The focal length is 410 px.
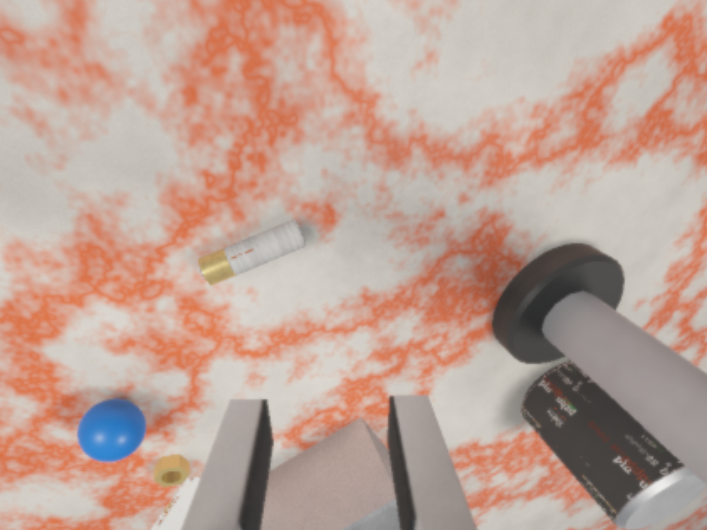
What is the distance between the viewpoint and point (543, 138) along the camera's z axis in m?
0.236

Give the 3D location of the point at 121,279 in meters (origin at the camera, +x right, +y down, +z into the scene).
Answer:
(-0.111, 0.008, 0.191)

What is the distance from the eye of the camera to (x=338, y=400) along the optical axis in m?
0.282

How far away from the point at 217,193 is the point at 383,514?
30.8 cm

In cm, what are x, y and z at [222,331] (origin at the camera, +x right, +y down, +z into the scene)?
(-7.4, 3.8, 22.3)

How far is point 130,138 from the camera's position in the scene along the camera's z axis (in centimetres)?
16.8

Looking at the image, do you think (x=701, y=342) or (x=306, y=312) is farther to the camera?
(x=701, y=342)

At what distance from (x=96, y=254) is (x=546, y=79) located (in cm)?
22.8

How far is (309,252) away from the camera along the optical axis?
21.9cm

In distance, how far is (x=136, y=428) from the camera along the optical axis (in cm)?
20.4

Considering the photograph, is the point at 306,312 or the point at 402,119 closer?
the point at 402,119

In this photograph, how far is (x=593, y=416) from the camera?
305 mm

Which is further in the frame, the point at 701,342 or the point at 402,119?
the point at 701,342

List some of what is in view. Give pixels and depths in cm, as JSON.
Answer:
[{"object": "ball", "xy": [111, 430], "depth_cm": 19.5}, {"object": "bin", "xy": [328, 509], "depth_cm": 25.5}, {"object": "can", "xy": [607, 448], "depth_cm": 28.8}, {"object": "battery", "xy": [251, 252], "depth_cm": 19.3}, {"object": "nut", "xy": [172, 477], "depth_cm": 25.5}]

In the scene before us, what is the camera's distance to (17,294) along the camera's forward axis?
178 millimetres

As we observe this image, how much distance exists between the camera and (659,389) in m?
0.212

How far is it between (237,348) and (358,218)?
0.329 feet

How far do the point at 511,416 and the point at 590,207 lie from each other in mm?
197
